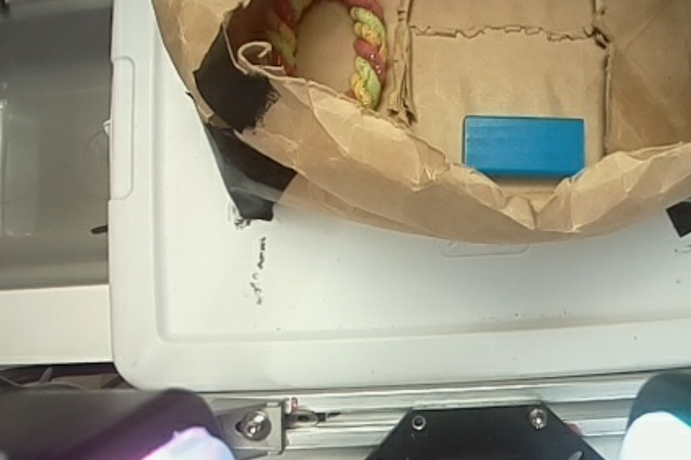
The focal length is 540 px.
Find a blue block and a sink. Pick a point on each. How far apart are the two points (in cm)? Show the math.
Blue block: pixel (522, 147), depth: about 27.8 cm
Sink: pixel (4, 147), depth: about 34.3 cm
Offset across the image: about 33.1 cm
Depth offset = 34.3 - 27.8 = 6.5 cm
Total distance = sqrt(offset across the image^2 + depth offset^2) = sqrt(33.1^2 + 6.5^2) = 33.7 cm
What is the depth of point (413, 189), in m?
0.174
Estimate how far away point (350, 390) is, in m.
0.290
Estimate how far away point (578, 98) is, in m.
0.294
